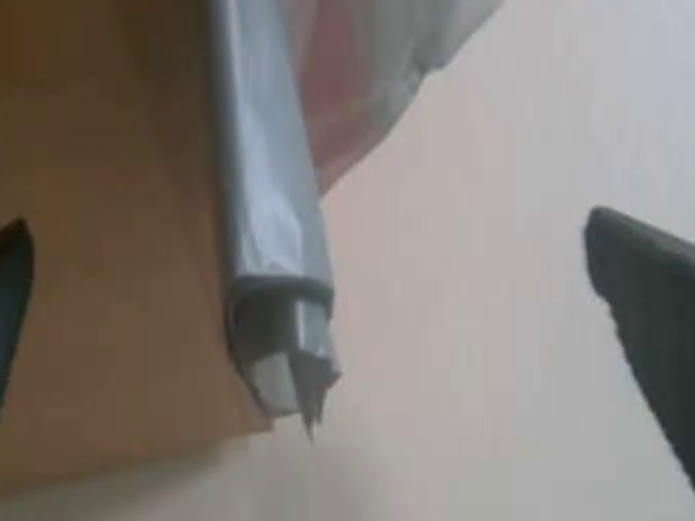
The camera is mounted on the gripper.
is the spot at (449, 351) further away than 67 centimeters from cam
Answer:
No
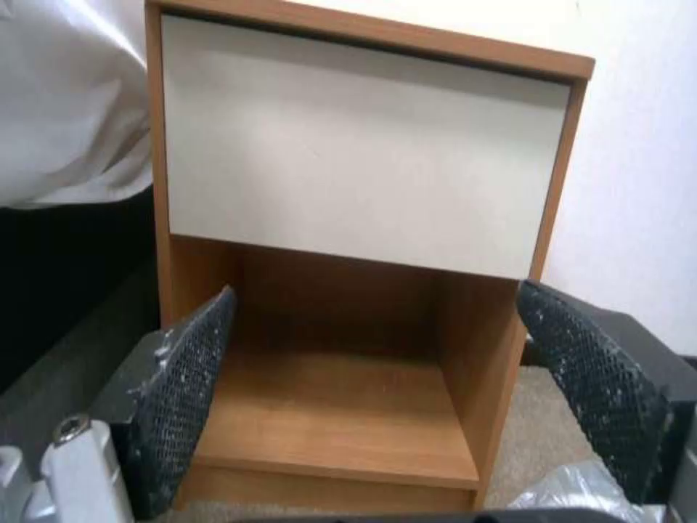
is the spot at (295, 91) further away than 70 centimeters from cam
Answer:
No
